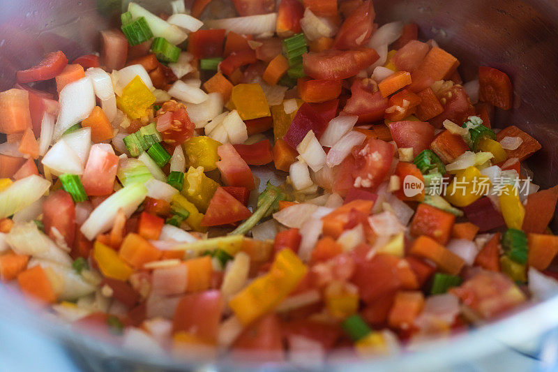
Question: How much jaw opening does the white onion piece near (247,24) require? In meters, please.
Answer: About 0.008 meters

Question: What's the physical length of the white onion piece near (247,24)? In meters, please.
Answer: About 0.030 meters

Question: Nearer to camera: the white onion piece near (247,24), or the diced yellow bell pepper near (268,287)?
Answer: The diced yellow bell pepper

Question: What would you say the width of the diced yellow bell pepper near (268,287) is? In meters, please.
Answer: About 0.010 meters

